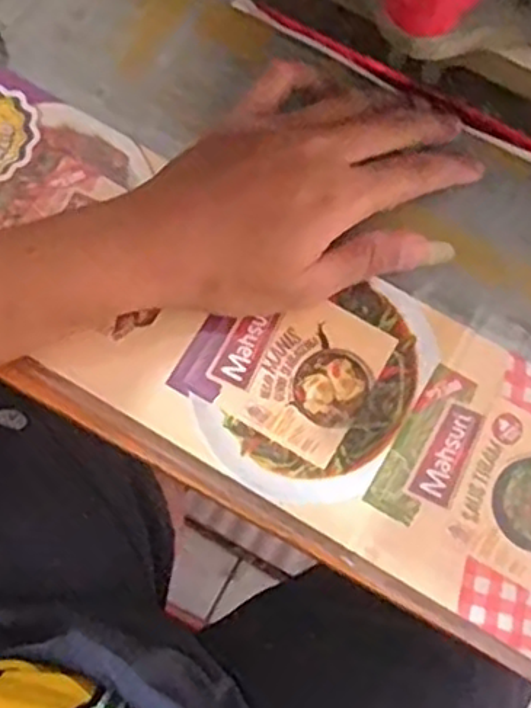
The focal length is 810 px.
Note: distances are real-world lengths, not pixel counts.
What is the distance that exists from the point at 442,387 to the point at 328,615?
268 millimetres

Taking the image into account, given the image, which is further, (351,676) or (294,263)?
(351,676)

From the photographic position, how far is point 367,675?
22.14 inches

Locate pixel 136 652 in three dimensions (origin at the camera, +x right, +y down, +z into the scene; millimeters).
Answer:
(-78, 179, 479)

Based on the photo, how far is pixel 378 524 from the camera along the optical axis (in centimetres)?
37.8

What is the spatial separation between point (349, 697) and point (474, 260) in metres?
0.32

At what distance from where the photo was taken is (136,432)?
39.3 cm

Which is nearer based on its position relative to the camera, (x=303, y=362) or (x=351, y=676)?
(x=303, y=362)

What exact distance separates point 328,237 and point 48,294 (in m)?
0.13

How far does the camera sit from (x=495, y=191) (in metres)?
0.42

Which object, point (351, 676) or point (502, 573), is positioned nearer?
point (502, 573)

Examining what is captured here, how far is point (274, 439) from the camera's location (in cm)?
38.9

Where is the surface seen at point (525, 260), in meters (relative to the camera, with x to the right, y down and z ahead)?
(0.131, -0.046, 0.419)

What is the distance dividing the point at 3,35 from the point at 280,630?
0.43 meters

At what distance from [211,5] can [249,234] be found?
167 mm

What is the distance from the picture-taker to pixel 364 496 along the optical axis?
0.38 m

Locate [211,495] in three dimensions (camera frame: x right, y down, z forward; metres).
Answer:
(-0.026, 0.069, 0.391)

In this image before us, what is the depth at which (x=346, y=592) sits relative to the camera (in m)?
0.60

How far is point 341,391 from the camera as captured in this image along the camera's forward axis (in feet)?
1.30

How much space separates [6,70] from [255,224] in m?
0.18

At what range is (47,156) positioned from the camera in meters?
0.42
